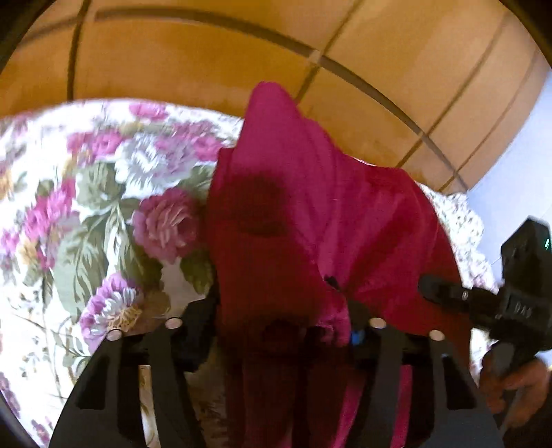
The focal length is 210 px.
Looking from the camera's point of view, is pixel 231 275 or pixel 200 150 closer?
pixel 231 275

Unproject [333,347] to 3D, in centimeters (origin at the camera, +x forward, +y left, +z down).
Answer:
(7.2, -2.3, 4.5)

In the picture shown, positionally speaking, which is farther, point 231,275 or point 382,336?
point 231,275

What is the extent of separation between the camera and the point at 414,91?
0.324m

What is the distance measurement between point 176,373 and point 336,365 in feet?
0.186

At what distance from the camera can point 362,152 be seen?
1.525 feet

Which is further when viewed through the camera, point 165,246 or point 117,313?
point 165,246

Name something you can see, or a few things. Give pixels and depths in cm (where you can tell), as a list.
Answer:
- crimson garment (304, 214)
- wooden panelled wall (207, 62): 23.2 cm

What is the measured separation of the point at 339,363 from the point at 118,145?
230mm

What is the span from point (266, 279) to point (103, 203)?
135 millimetres

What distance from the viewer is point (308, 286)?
0.272 feet

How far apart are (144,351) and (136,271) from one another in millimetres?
66

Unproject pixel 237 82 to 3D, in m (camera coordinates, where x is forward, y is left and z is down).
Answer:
(0.275, 0.059, -0.236)

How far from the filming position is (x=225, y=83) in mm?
271

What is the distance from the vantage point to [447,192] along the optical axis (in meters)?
0.742

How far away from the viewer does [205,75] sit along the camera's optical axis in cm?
24.9

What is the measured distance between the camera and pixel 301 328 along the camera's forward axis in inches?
3.01

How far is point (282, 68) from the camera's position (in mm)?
269
